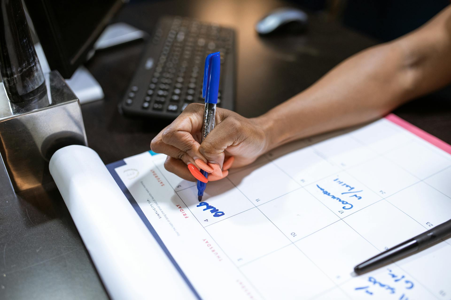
What gripper opening do I need for the blue marker seen at (209,102) in inches? Reply in plain English.
=> I'd say 0.5 inches.
What does the blue marker cap seen at (211,77) measure across in inches? Reply in plain English.
=> Maybe 0.6 inches.
how long is the computer mouse seen at (282,21) actually, not in the image
In inches, please. Reply in plain English.
=> I make the computer mouse seen at (282,21) about 3.8 inches.
